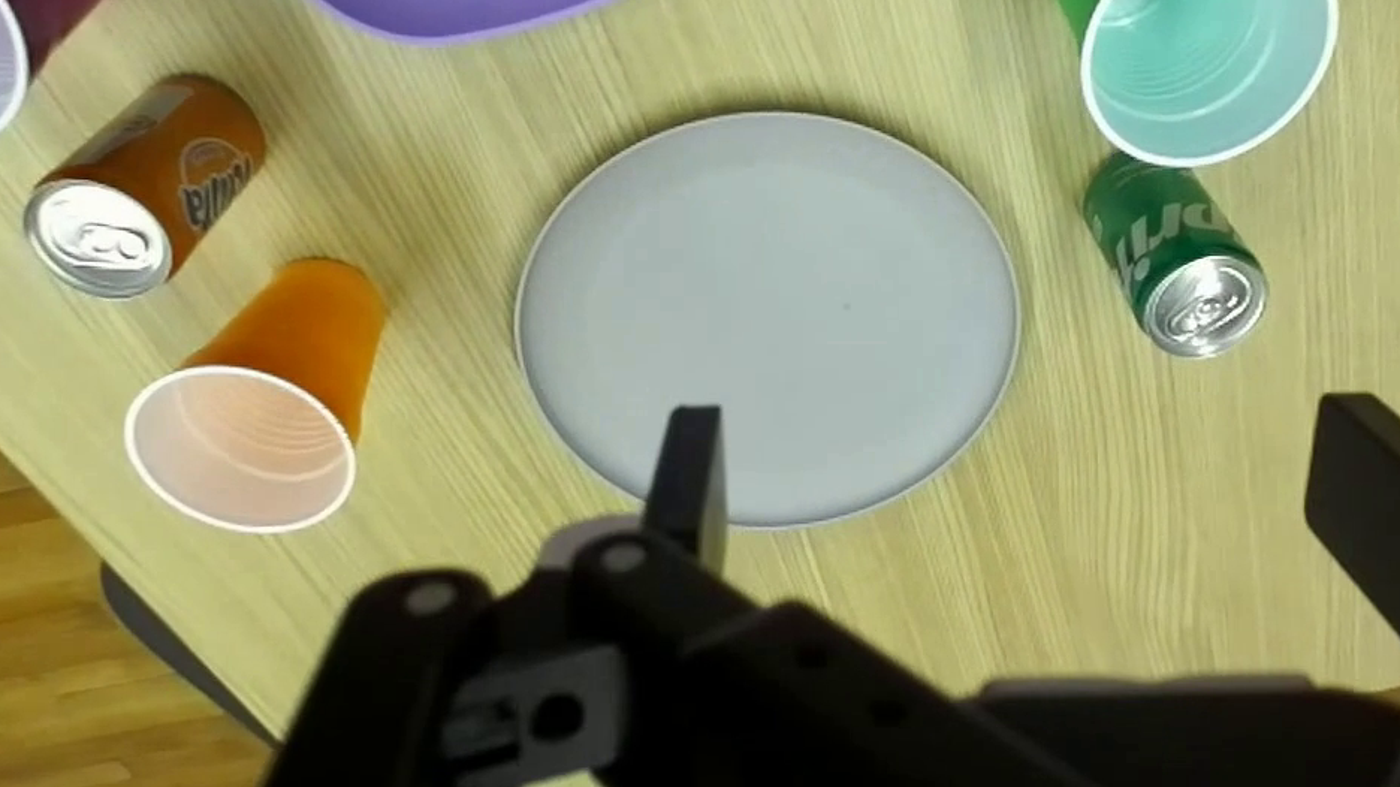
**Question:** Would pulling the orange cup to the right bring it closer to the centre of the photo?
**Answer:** yes

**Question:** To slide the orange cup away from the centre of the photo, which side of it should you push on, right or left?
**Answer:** right

